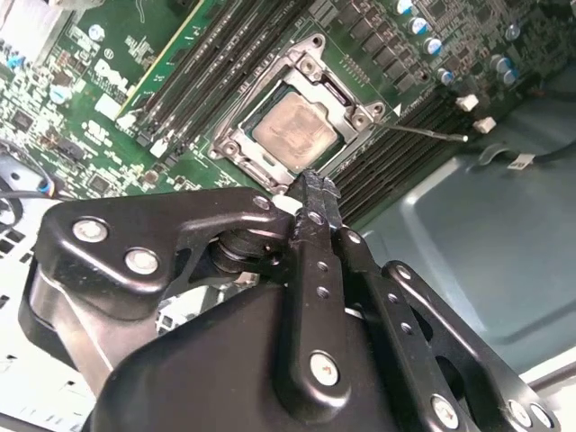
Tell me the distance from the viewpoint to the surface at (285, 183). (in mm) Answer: 245 mm.
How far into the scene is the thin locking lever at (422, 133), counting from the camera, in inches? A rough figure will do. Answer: Looks like 9 in.
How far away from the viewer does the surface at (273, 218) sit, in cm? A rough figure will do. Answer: Estimated at 11 cm.
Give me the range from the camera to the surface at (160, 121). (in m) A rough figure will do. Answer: Somewhere near 0.22 m.
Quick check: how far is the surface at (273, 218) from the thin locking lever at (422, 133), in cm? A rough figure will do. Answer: That's roughly 16 cm.
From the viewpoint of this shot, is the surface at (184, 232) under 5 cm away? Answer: No.
